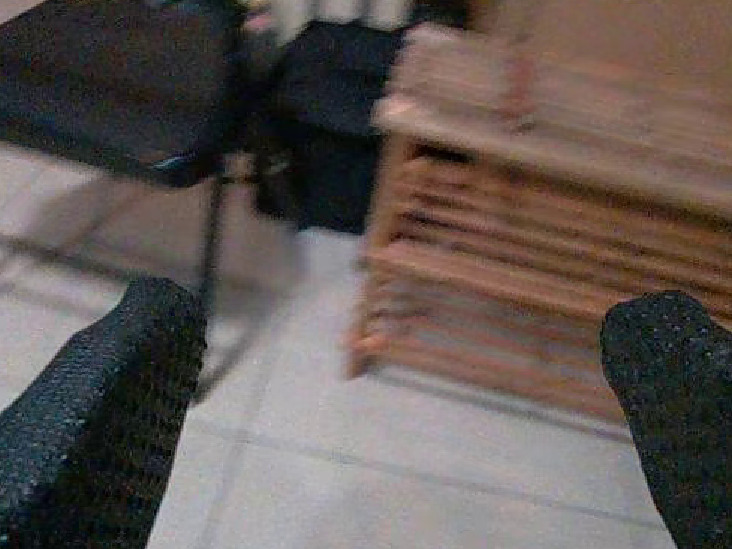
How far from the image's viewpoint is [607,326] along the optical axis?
0.337ft

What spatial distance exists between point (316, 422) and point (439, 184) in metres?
0.365

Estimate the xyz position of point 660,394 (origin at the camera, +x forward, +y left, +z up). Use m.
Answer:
(0.084, -0.041, -0.017)

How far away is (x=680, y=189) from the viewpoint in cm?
55.1

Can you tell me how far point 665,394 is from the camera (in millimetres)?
83

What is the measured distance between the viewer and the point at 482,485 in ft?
2.610

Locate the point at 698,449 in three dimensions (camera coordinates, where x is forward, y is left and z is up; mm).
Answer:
(78, -43, -22)

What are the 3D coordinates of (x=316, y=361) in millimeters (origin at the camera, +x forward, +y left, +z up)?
(898, 73, -128)

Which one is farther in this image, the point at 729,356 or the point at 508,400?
the point at 508,400

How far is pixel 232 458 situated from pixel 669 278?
598 millimetres

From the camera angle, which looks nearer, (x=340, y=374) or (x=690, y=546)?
(x=690, y=546)

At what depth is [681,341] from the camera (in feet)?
0.270

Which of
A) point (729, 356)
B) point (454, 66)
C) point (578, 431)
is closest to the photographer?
point (729, 356)

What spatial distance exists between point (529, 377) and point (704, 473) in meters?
0.782

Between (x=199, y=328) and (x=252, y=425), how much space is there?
754mm

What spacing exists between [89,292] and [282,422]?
1.205 ft

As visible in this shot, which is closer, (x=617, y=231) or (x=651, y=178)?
(x=651, y=178)

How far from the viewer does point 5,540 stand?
5.6cm

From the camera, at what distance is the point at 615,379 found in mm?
100

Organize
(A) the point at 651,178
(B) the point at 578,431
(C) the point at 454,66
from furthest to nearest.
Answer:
(B) the point at 578,431
(C) the point at 454,66
(A) the point at 651,178

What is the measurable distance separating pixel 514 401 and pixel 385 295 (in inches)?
9.68

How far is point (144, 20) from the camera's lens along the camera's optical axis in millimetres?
822

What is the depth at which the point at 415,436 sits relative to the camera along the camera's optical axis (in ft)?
2.741
